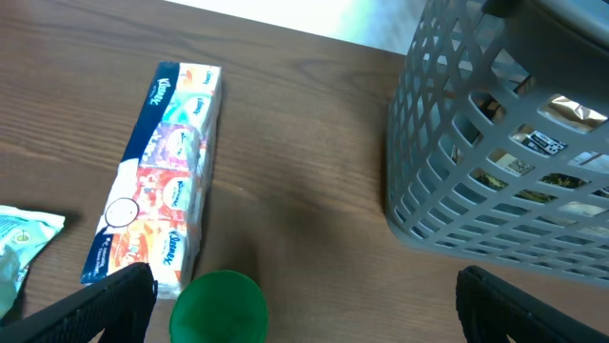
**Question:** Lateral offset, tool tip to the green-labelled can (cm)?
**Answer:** Left 5.8 centimeters.

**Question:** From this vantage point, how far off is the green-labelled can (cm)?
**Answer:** Around 21.0 centimeters.

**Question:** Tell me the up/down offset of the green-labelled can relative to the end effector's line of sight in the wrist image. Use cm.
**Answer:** Down 10.7 centimeters.

